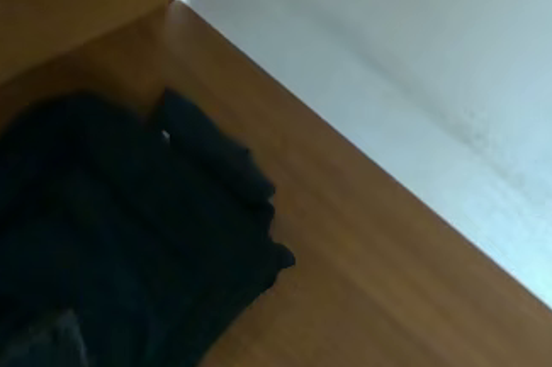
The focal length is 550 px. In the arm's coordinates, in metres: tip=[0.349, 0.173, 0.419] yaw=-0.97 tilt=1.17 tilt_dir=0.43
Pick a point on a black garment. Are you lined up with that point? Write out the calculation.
Black garment: at (101, 225)
Where the gripper would land, going straight down: below the image
Offset right in the image ≈ -0.082 m
Offset up in the image ≈ 0.192 m
Image right, in the arm's axes = (cos(yaw), sin(yaw)) = (cos(-0.97), sin(-0.97)) = (0.565, -0.825)
Image up, in the arm's axes = (-sin(yaw), cos(yaw)) = (0.825, 0.565)
Move = offset right · image right + offset up · image up = -0.082 · (0.565, -0.825) + 0.192 · (0.825, 0.565) = (0.112, 0.176) m
Target = tip + move = (0.349, 0.173) + (0.112, 0.176) = (0.461, 0.349) m
Length of the move = √(0.112² + 0.176²) = 0.209 m
Lined up (within 0.02 m)? 0.209 ≥ 0.02, so no
